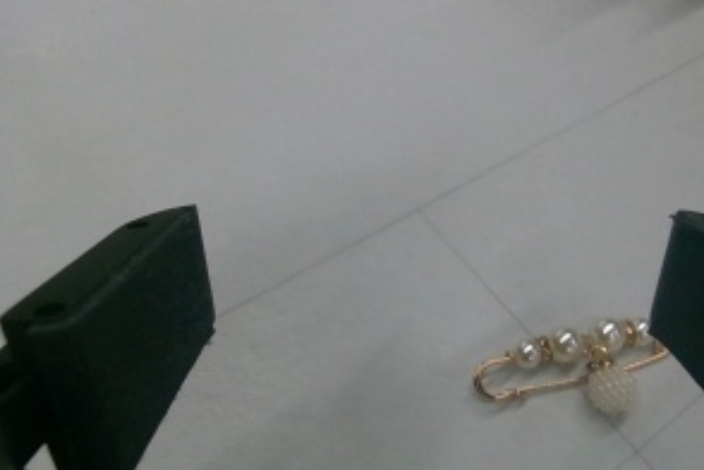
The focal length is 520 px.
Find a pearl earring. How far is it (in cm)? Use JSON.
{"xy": [568, 348], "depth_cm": 13.8}
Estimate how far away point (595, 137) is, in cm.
18.7
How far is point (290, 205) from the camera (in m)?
0.170
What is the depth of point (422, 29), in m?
0.219
